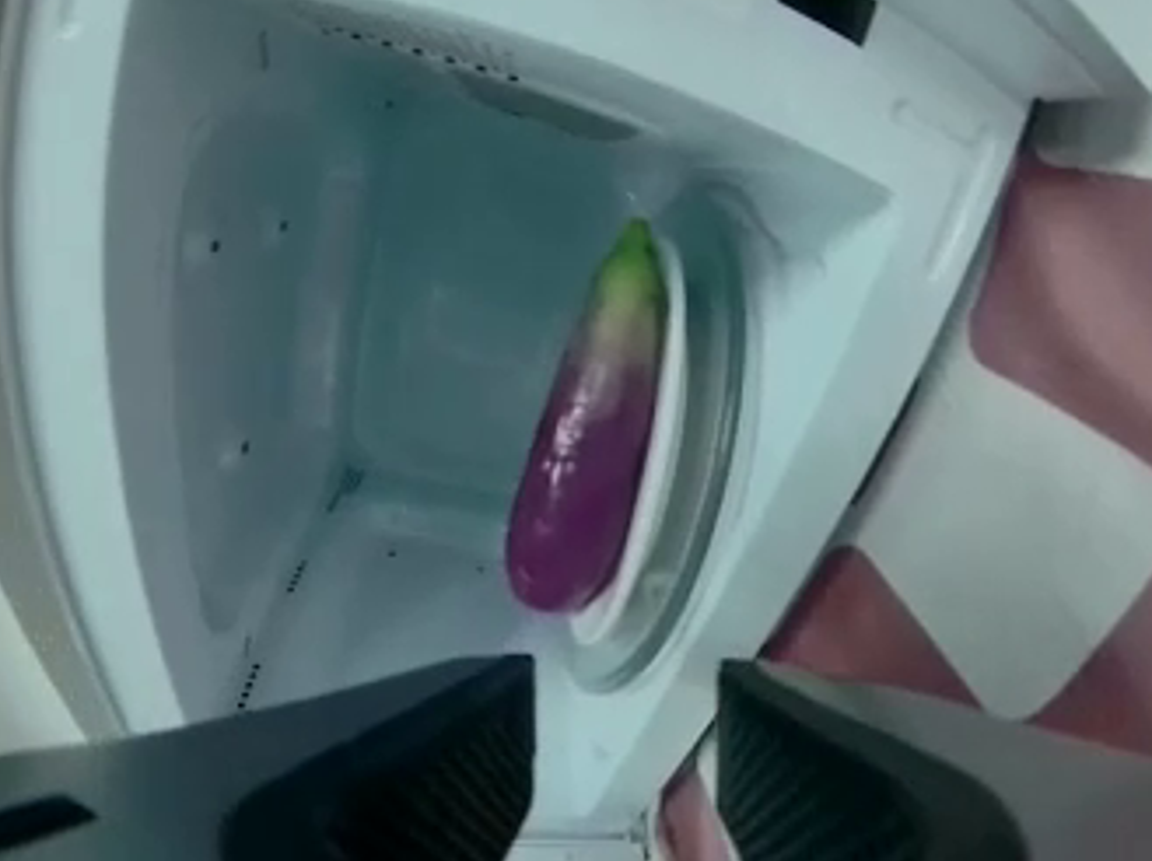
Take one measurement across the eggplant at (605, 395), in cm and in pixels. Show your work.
Physical span ~ 16.0 cm
Edges: (543, 612), (651, 235)
Apparent span = sqrt((651 - 543)**2 + (612 - 235)**2) = 392 px
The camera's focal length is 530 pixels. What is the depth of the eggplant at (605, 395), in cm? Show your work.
Depth = focal length * physical span / apparent span = 530 * 16.0 / 392 = 21.6 cm
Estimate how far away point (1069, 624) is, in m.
0.097
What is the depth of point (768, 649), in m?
0.201
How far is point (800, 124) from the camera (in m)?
0.105
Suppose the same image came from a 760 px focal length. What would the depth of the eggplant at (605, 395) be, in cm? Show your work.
Depth = focal length * physical span / apparent span = 760 * 16.0 / 392 = 31.0 cm
